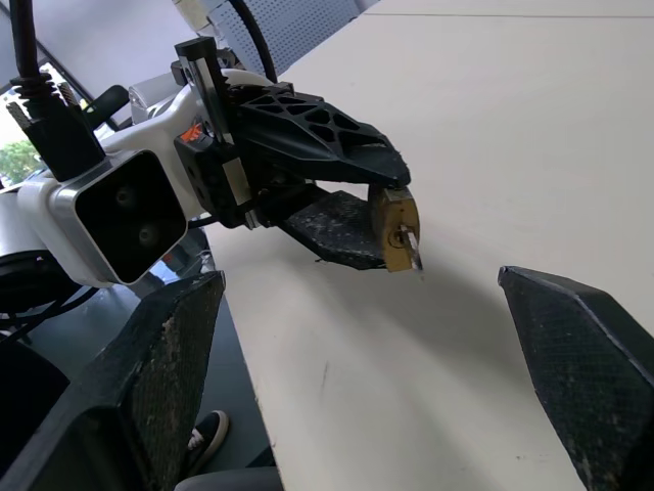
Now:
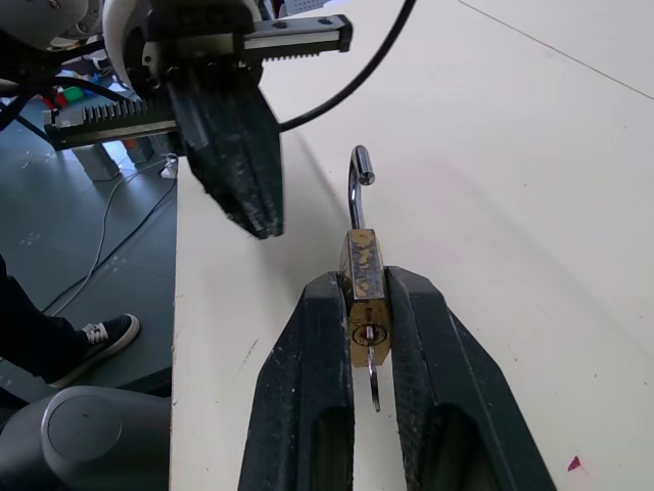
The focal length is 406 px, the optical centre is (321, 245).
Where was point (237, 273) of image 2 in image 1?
[290, 312]
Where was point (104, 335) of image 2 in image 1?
[199, 438]
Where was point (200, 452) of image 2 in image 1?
[311, 480]
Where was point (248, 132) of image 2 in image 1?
moved
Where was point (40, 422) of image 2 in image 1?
out of view
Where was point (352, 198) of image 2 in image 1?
moved
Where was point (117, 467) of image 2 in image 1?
out of view
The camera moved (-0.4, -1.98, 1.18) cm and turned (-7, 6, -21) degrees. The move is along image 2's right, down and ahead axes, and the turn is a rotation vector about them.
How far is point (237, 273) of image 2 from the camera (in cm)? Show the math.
Same point in image 1: (290, 312)
Lens distortion: small
Without the rotation = (290, 312) rotated by (7, -6, 21) degrees = (235, 240)
Parallax in y = 240 - 273 = -33 px
Pixels from centre = 240 - 245 = -5 px
Depth = (focal length * move down - pixels from centre * move ahead) / parallax = (406 * (-1.98) - (-5) * 1.18) / (-33) = (-803.88 - (-5.9)) / (-33) = -797.98 / (-33) = 24.2 cm
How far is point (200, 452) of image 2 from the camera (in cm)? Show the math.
Same point in image 1: (311, 480)
Lens distortion: small
Without the rotation = (311, 480) rotated by (7, -6, 21) degrees = (199, 397)
Parallax in y = 397 - 452 = -55 px
Pixels from centre = 397 - 245 = 152 px
Depth = (focal length * move down - pixels from centre * move ahead) / parallax = (406 * (-1.98) - 152 * 1.18) / (-55) = (-803.88 - 179.36) / (-55) = -983.24 / (-55) = 17.9 cm
